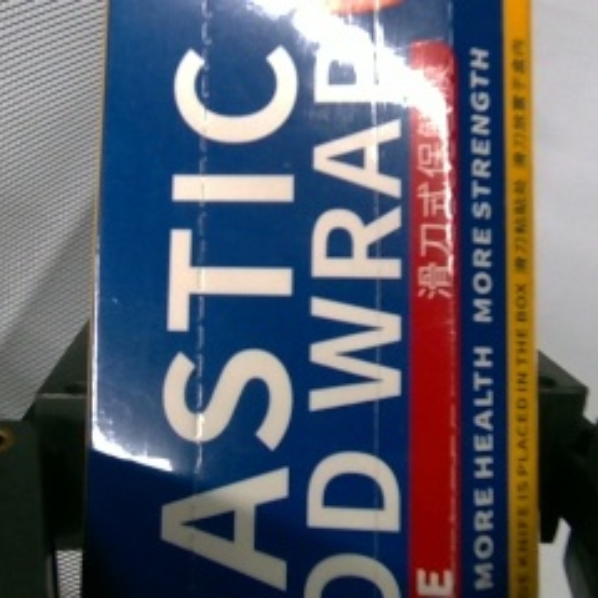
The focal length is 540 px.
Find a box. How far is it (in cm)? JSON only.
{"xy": [312, 454], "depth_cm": 6.5}
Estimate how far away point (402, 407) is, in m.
0.065
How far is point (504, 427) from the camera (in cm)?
6.4
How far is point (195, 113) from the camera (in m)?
0.069
